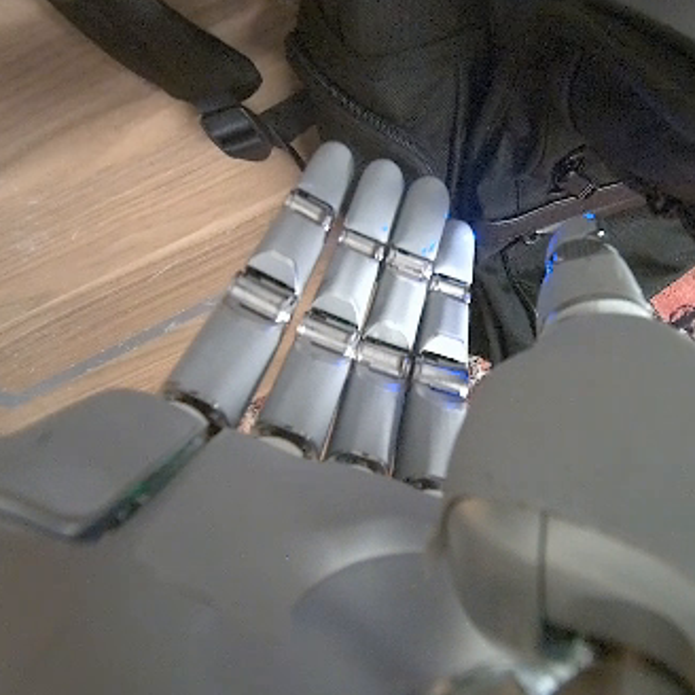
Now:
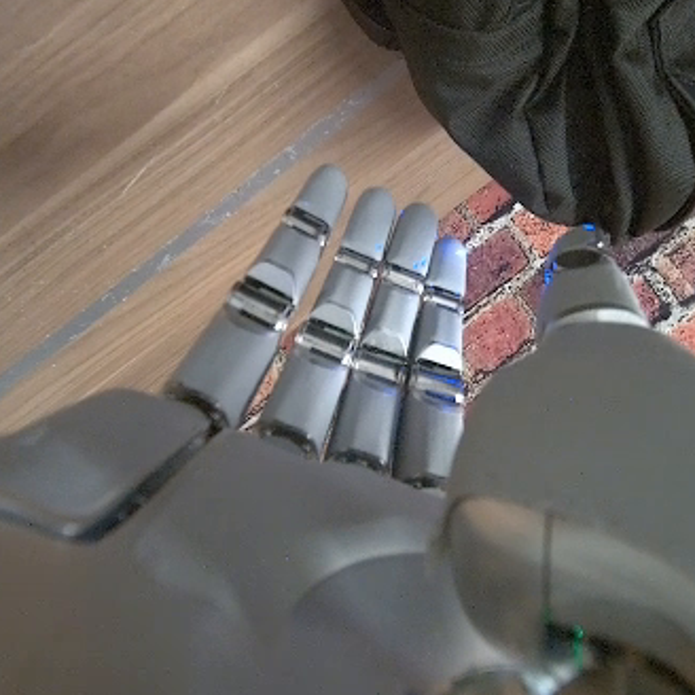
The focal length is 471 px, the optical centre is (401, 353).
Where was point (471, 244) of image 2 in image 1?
hidden
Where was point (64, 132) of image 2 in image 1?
[121, 241]
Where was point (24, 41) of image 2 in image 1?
[111, 194]
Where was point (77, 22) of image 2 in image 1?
[145, 187]
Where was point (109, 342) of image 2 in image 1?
[114, 377]
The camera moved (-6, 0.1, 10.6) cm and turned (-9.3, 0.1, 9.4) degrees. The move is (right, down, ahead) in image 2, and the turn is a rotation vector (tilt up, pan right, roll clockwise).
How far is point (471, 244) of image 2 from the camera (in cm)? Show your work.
Match in image 1: hidden, so can't triangulate
Depth by eye ~ 57.3 cm
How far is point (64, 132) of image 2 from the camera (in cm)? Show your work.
Match in image 1: (121, 241)
Lens distortion: small, but non-square pixels can throw off triangulation
Depth by eye ~ 22.4 cm
